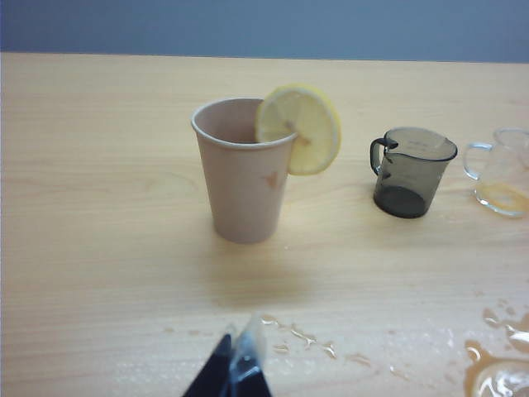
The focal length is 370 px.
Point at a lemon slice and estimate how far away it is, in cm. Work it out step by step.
Position in the image: (299, 127)
Opposite edges: (268, 95), (333, 160)
Apparent size = sqrt((333 - 268)^2 + (160 - 95)^2) = 92 px
Actual size ≈ 6.0 cm
Distance = focal length * actual size / apparent size = 370 * 6.0 / 92 = 24.1 cm
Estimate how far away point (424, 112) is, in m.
0.525
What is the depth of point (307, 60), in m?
0.679
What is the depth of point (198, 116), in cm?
26.0
